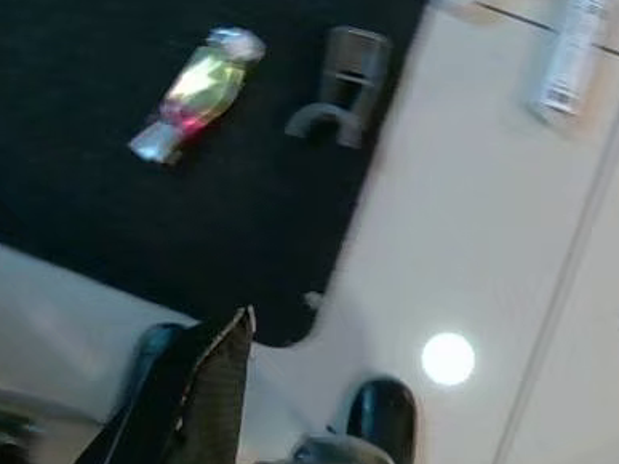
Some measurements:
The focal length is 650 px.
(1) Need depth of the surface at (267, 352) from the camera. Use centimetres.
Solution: 70.0 centimetres
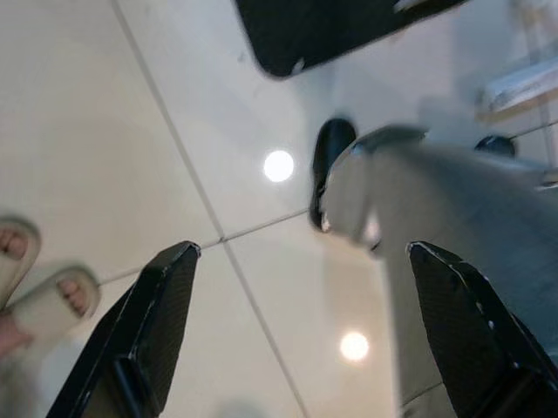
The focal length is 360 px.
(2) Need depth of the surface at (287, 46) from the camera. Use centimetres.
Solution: 56.7 centimetres
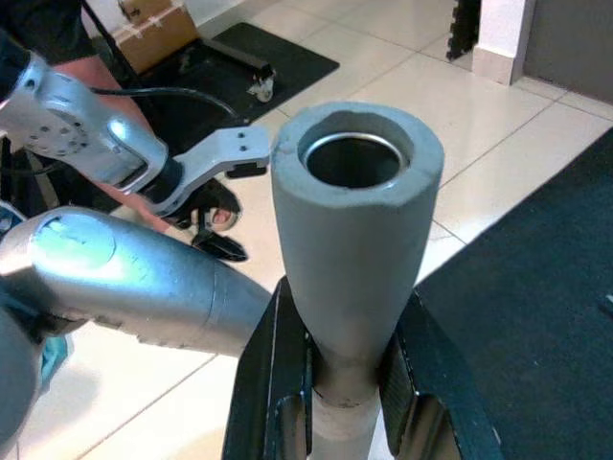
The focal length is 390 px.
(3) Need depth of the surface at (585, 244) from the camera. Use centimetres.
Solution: 83.9 centimetres
